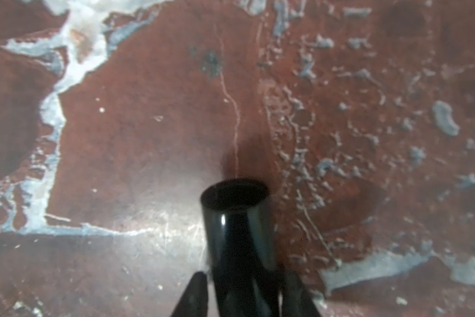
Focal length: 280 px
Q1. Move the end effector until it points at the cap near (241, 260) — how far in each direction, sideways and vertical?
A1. left 0.0 inches, up 0.8 inches

